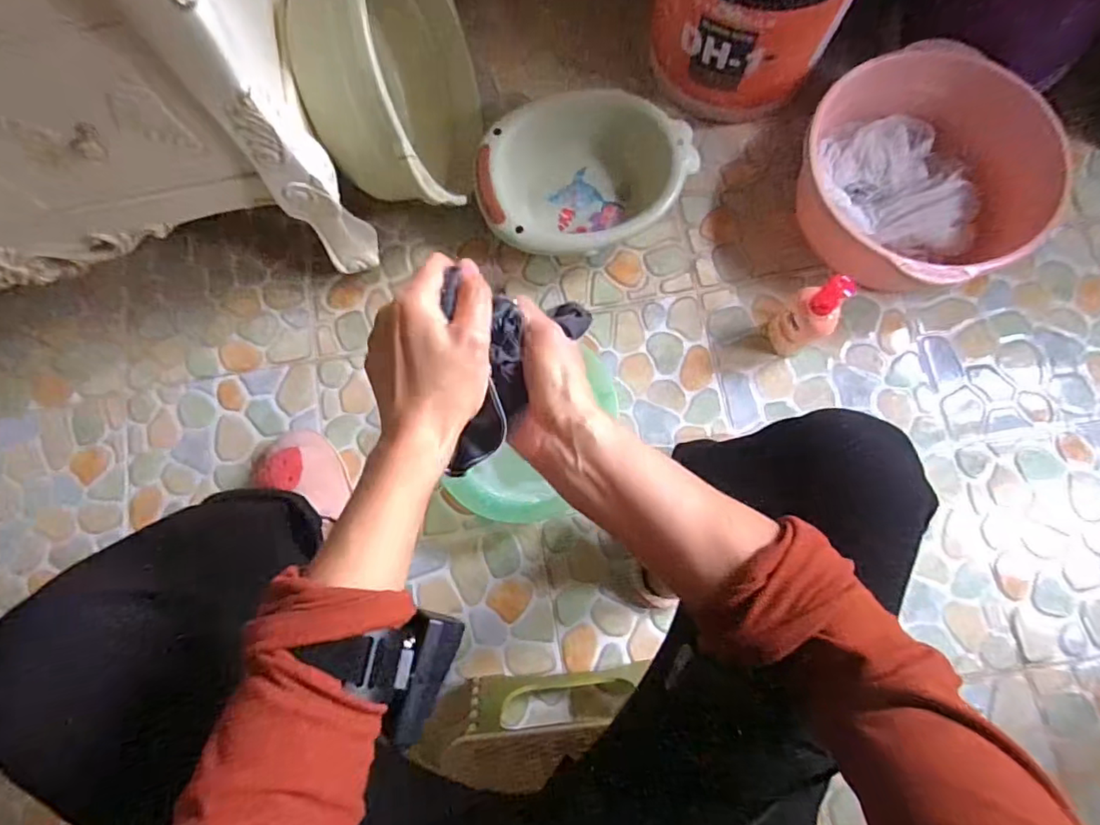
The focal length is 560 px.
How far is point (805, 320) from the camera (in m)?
0.72
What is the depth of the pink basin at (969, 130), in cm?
80.1
